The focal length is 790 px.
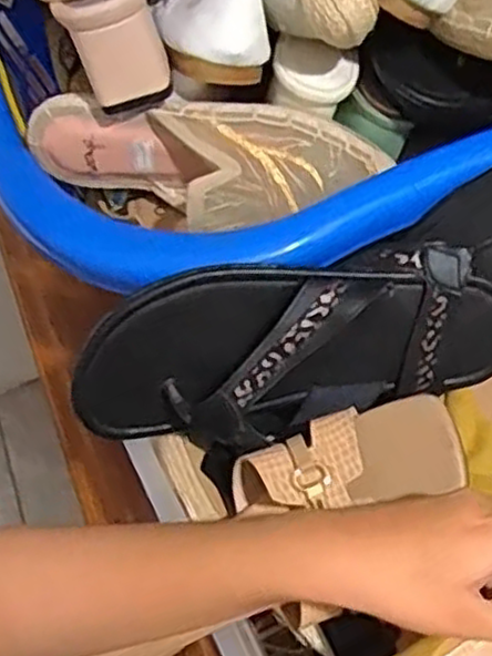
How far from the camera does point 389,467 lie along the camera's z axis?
423 mm

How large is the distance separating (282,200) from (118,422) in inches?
6.66

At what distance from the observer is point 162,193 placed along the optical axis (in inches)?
21.34

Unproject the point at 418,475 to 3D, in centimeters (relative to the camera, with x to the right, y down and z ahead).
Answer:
(9.3, 7.9, 41.5)

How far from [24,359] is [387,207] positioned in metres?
1.14

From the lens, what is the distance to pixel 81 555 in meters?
0.38

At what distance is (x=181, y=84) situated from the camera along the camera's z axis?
0.50 m

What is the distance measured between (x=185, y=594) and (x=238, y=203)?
0.769 ft

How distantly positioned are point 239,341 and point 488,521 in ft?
0.60

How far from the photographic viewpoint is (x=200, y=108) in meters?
0.50

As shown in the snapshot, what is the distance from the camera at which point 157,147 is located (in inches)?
20.11

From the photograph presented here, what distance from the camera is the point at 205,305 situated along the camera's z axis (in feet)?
1.50

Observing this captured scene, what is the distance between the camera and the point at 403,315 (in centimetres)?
47.0

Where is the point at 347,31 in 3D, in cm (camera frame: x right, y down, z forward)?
(5.9, -17.1, 45.0)

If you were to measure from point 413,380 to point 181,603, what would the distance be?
0.665 feet

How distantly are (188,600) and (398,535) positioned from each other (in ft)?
0.33

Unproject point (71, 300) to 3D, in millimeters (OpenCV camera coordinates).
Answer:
(-154, -24, 724)

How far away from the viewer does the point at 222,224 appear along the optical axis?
1.592ft
